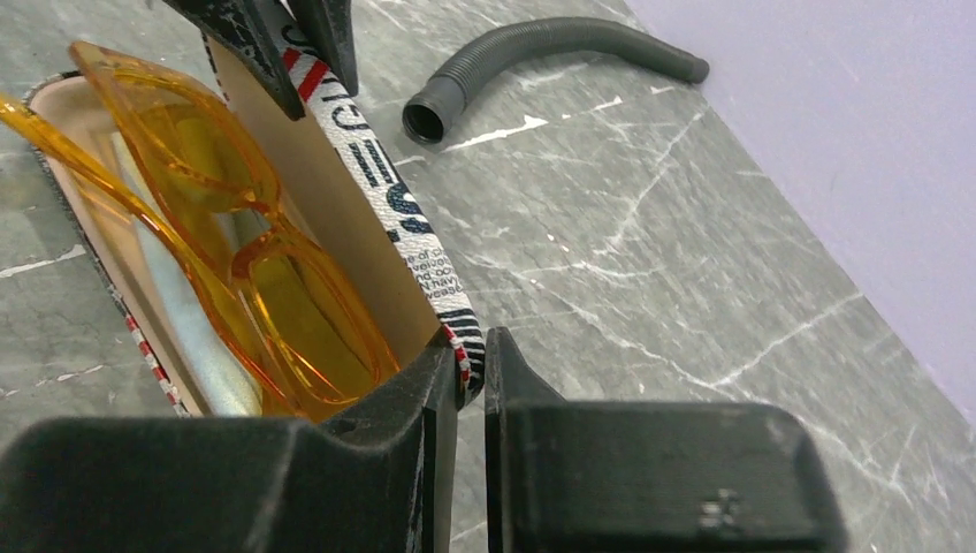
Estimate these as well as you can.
The camera sees the sunglasses at (207, 173) at a depth of 16.0 cm.
To reach the sunglasses at (207, 173), the hand has to go left.
